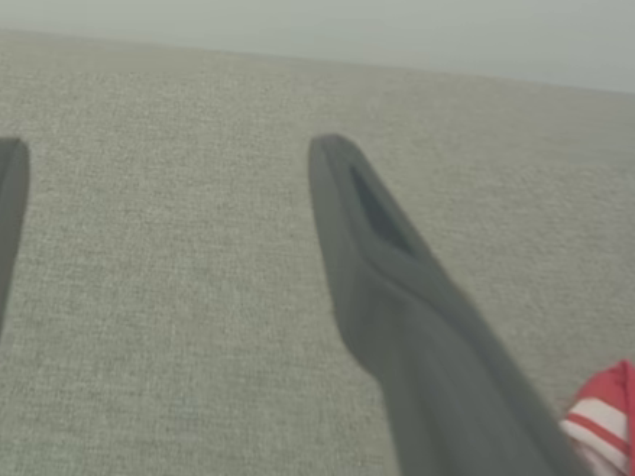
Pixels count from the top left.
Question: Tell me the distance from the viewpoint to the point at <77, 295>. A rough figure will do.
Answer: I'd say 27 cm.

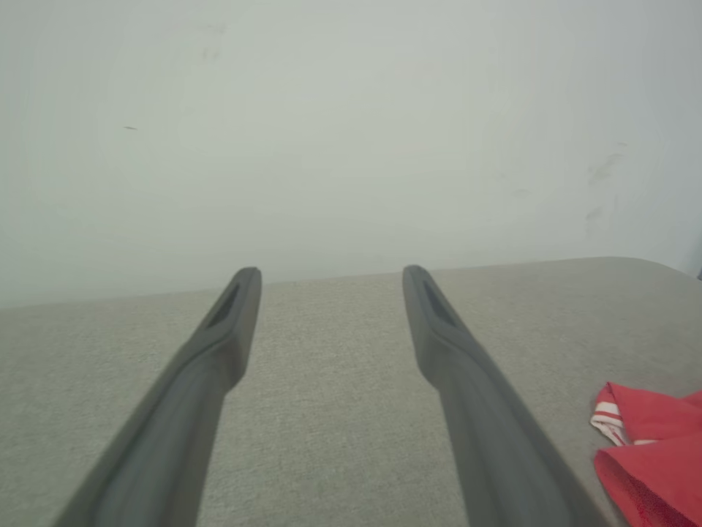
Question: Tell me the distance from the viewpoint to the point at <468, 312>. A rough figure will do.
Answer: I'd say 39 cm.

